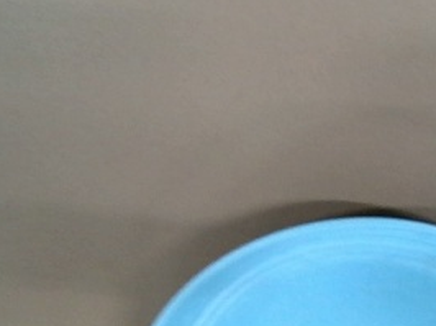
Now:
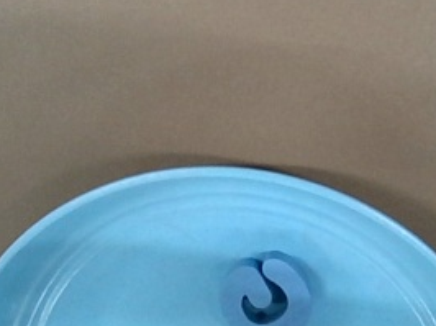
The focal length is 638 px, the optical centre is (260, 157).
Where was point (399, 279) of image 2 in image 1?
out of view
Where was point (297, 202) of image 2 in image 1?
[423, 241]
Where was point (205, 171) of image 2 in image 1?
[350, 222]
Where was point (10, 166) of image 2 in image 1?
[162, 216]
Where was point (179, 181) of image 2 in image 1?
[325, 229]
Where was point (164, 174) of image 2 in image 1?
[314, 226]
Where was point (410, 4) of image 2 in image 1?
out of view
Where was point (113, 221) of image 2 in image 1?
[262, 263]
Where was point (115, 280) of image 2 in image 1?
[259, 310]
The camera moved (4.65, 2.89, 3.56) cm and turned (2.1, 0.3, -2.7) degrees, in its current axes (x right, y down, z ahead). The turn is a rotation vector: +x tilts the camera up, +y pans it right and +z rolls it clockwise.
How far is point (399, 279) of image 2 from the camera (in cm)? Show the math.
In image 1: out of view, so can't triangulate
Depth by eye ~ 20.9 cm
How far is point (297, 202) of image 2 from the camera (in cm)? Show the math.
In image 1: (423, 241)
Lens distortion: small
Without the rotation = (423, 241) rotated by (-2.1, -0.3, 2.7) degrees = (416, 272)
Disparity in x = 416 - 297 = 119 px
Pixels from centre = 416 - 260 = 156 px
Depth = (focal length * move right - pixels from centre * move ahead) / disparity = (638 * 4.65 - 156 * 3.56) / 119 = (2966.7 - 555.36) / 119 = 2411.34 / 119 = 20.3 cm
